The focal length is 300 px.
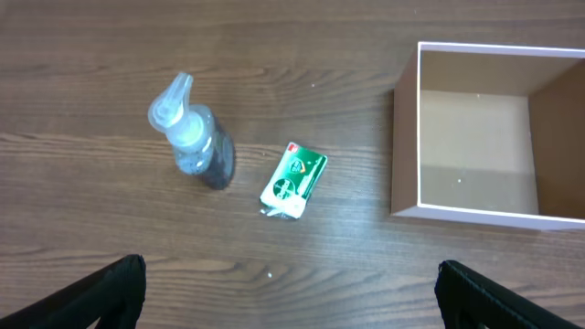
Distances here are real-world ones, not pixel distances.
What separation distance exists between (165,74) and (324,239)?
34.8 cm

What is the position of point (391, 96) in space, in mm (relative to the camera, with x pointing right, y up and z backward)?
(142, 100, -429)

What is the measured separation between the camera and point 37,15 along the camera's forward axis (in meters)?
0.511

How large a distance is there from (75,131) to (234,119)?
0.247 m

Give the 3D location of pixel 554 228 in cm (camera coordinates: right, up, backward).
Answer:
(29.2, -7.0, -32.8)

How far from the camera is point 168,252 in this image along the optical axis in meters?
0.392

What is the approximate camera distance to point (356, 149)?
411 millimetres

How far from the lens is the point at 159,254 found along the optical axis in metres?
0.392

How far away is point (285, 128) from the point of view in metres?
0.426

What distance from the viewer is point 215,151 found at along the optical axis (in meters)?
0.334

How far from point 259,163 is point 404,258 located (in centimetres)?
22.6

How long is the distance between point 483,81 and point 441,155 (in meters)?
0.111

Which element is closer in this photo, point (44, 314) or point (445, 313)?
point (44, 314)

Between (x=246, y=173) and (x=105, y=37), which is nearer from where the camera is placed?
(x=246, y=173)

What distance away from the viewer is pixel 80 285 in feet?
0.230

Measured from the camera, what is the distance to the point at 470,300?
0.079 metres

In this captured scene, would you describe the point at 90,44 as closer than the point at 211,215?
No

